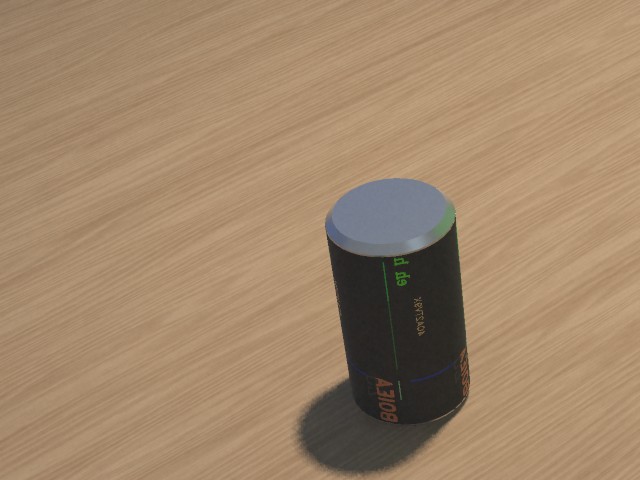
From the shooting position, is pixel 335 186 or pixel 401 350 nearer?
pixel 401 350

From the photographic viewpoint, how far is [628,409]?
67.1 cm

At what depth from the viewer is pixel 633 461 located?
64.0 centimetres

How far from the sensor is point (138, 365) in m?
0.755

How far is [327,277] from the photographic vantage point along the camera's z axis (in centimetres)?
80.0

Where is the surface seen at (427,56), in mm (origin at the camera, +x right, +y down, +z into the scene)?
(87, -148, 1023)

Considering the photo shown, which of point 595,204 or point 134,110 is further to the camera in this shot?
point 134,110

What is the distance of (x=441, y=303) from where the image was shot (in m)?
0.638

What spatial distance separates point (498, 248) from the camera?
801 millimetres

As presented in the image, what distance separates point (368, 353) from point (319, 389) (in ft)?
0.232

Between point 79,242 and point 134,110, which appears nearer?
point 79,242

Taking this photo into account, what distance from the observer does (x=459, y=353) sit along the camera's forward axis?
2.191 feet

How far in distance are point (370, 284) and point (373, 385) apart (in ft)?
0.230

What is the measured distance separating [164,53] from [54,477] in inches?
19.60

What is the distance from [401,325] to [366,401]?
2.53 inches

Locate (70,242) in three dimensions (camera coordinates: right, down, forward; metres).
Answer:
(-0.172, 0.002, 0.872)

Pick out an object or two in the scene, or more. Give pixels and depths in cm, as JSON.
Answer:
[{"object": "can", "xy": [400, 299], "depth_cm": 62.7}]

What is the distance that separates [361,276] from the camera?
62.4cm
